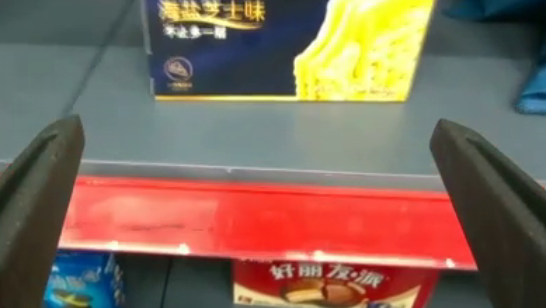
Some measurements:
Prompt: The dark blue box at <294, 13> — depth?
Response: 28.0 centimetres

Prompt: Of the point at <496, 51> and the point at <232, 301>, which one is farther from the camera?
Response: The point at <232, 301>

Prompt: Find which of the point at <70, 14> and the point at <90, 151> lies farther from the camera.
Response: The point at <70, 14>

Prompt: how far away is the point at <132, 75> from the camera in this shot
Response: 32.8 centimetres

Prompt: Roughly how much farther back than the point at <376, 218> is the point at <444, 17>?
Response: 16.8 centimetres

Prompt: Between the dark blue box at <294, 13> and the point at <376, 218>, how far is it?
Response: 13.0 centimetres

